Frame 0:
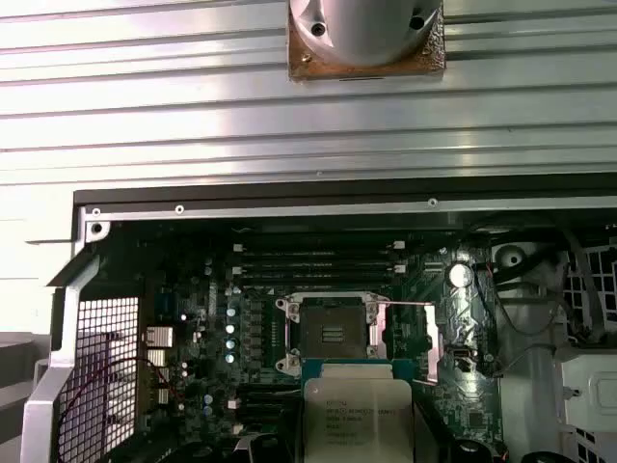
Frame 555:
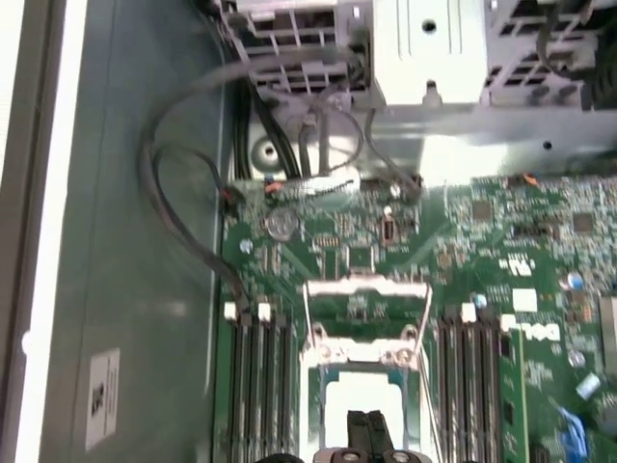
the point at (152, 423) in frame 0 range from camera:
0.33 m.
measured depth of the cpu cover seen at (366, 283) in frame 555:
0.23 m.
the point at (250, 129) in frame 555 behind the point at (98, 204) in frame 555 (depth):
0.15 m.
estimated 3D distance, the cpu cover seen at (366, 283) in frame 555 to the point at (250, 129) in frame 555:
0.14 m.
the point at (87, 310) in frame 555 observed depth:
0.13 m.
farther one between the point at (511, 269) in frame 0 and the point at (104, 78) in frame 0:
The point at (104, 78) in frame 0.
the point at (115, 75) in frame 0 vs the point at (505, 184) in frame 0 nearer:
The point at (505, 184) in frame 0.
